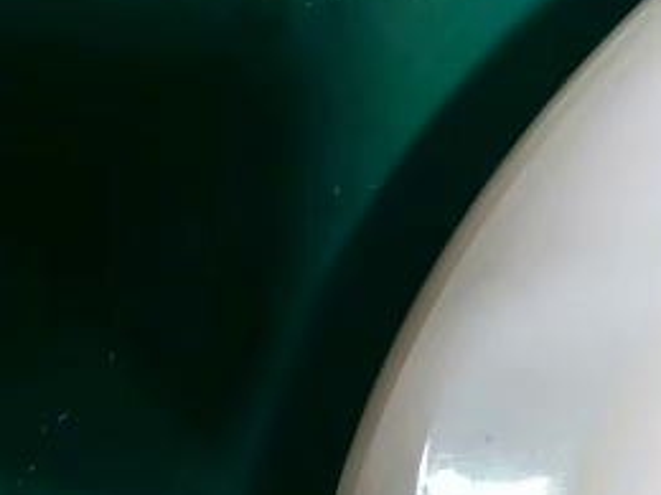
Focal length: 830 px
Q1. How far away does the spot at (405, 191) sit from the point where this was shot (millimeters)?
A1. about 92 mm

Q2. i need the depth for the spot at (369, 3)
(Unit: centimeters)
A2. about 9 cm

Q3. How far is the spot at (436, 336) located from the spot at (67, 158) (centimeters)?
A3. about 4 cm

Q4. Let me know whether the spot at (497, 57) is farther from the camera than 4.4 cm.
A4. yes

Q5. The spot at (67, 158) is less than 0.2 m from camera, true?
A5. yes

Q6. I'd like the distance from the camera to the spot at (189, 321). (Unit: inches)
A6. about 4 in

